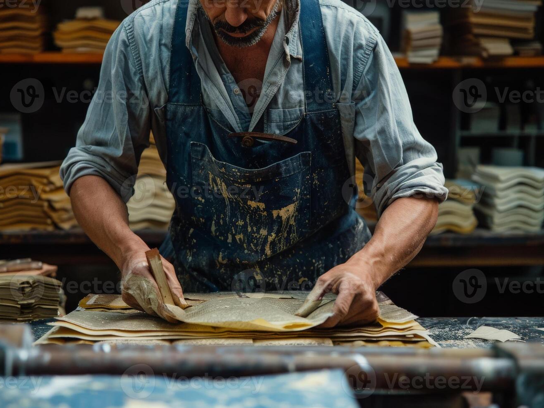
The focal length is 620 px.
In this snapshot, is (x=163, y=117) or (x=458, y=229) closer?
(x=163, y=117)

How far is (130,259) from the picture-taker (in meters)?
1.93

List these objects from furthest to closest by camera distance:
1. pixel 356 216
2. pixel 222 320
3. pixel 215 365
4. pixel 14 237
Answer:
pixel 14 237, pixel 356 216, pixel 222 320, pixel 215 365

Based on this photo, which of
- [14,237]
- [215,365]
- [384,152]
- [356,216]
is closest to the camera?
[215,365]

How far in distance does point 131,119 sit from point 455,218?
249 centimetres

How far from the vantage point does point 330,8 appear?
224 cm

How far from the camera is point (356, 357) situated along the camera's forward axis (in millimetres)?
1044

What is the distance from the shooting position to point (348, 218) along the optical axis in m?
2.42

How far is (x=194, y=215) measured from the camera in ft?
7.59

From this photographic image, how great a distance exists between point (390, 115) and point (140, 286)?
1004 mm

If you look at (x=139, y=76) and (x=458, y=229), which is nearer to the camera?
(x=139, y=76)

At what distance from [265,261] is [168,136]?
582 millimetres

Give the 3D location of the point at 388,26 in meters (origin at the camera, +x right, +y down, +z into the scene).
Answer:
(0.85, -1.30, 4.54)

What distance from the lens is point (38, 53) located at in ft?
13.4

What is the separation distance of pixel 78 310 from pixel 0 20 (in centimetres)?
296

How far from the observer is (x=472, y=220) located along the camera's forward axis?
4.10 meters

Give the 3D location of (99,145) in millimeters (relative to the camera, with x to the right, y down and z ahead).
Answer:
(-628, -211, 2261)

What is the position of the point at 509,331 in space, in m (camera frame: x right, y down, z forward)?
(0.75, 0.40, 1.94)

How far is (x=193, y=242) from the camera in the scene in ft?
7.72

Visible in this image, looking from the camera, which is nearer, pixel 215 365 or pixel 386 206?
pixel 215 365

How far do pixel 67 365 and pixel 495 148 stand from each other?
13.7ft

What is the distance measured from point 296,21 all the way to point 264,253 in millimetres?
832

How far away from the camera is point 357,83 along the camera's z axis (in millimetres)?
2185
